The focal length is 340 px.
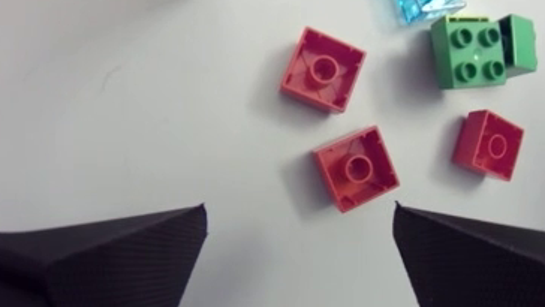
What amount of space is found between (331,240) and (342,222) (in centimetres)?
1.1

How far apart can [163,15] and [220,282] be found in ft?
0.494

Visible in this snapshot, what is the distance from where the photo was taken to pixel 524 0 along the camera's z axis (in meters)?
0.172

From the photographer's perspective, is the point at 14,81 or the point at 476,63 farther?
the point at 14,81

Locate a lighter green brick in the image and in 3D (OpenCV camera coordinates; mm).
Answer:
[520, 41], at (136, -60, 143)

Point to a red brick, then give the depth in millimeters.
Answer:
(355, 166), 161 millimeters

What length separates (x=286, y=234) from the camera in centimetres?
17.8

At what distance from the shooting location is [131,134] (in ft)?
0.571

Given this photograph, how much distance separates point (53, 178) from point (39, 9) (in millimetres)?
109

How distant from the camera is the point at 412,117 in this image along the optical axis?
17.5 cm

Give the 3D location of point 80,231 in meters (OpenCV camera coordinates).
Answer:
(-0.045, 0.019, 0.069)

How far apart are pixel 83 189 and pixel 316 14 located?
0.544 ft

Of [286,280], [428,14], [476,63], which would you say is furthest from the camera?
[286,280]

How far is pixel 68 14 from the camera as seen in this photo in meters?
0.170

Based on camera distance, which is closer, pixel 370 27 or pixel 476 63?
pixel 476 63

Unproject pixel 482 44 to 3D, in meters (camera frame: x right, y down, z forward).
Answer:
(0.099, -0.050, 0.132)

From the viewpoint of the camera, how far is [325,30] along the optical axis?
0.172 m

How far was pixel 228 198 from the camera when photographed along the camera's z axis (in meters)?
0.176

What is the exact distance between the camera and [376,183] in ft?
0.536
